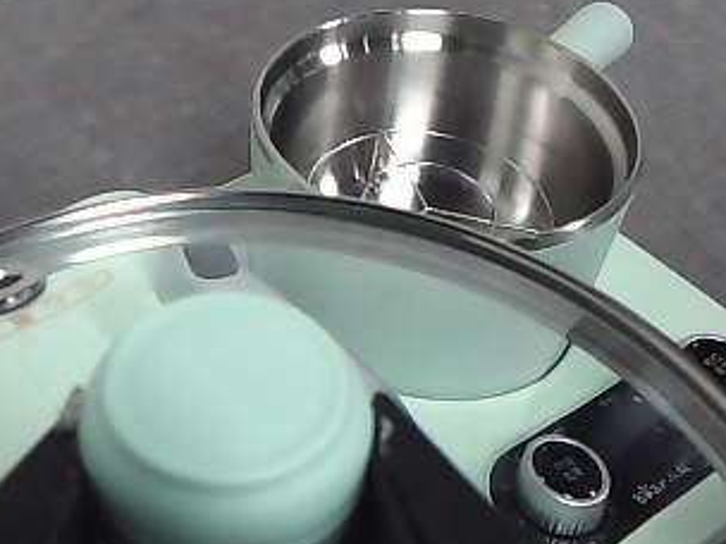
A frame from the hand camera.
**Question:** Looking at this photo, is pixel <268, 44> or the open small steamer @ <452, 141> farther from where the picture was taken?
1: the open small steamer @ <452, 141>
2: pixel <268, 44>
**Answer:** 2

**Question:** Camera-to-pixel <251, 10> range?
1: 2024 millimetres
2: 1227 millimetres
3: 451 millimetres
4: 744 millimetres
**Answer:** 4

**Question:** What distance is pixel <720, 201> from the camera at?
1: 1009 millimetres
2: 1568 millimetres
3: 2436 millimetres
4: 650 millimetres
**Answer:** 4

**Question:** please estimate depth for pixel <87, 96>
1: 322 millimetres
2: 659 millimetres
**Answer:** 2

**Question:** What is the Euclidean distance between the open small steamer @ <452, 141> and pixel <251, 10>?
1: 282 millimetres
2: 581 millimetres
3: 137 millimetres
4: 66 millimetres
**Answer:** 1

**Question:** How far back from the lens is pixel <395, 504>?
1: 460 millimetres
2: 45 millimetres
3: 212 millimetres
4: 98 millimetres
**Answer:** 4

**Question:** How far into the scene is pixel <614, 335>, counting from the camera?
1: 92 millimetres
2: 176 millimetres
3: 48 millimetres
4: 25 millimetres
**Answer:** 2

